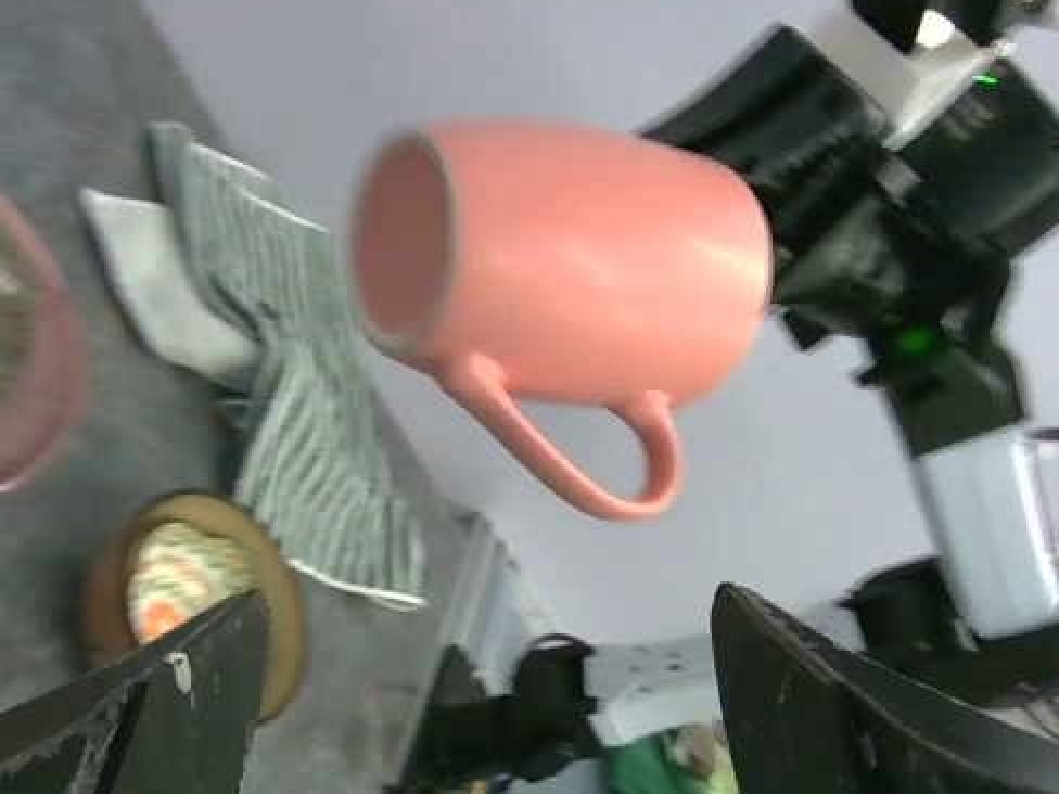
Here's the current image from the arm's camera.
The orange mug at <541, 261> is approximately 11.7 cm in width.
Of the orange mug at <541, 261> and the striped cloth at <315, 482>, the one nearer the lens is the orange mug.
